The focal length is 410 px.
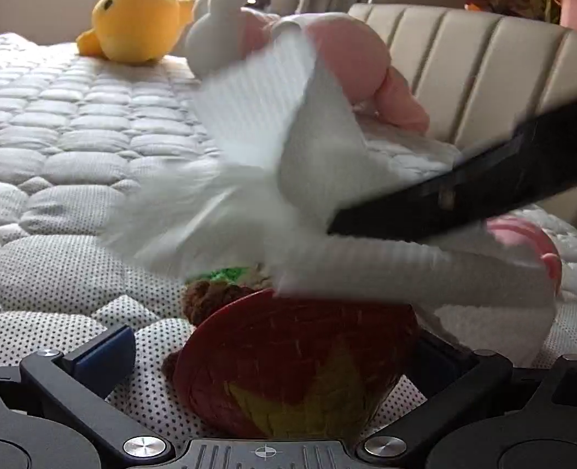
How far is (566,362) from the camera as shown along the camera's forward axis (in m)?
0.083

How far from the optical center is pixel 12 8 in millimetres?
1470

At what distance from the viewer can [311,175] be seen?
0.413 feet

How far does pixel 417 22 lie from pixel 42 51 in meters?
0.995

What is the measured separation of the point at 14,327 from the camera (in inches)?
5.42

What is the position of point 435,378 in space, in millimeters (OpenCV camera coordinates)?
(41, 40, 103)

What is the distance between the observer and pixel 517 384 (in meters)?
0.083

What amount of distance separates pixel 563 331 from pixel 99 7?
0.985 metres

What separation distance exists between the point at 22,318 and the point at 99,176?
0.162 metres

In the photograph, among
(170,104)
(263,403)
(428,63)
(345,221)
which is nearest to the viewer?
(263,403)

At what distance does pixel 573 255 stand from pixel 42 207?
0.542 m

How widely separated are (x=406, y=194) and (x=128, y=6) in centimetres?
85.7

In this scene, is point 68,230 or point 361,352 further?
point 68,230

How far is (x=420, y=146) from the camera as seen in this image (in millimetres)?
695

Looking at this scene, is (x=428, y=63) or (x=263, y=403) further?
(x=428, y=63)

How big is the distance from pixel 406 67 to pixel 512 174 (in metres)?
1.026

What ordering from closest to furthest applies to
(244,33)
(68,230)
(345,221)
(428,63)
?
1. (345,221)
2. (68,230)
3. (244,33)
4. (428,63)

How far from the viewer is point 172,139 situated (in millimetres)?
396

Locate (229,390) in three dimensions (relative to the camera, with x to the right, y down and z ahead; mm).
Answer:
(-15, 41, 103)

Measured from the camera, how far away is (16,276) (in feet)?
0.541

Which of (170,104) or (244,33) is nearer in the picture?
(170,104)

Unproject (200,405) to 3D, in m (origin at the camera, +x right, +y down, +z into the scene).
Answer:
(-0.025, 0.049, 0.109)

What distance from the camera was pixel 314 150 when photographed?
127mm
